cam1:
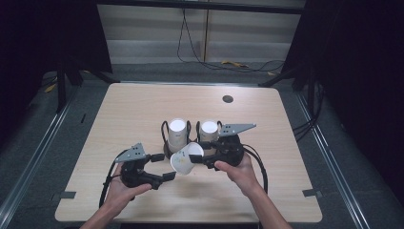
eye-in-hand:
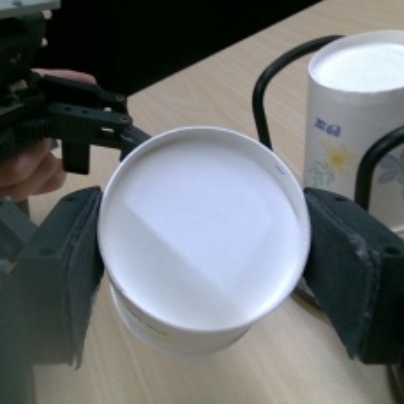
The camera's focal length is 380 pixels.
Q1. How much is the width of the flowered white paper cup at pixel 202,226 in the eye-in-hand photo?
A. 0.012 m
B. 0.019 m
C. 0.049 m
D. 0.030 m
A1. C. 0.049 m

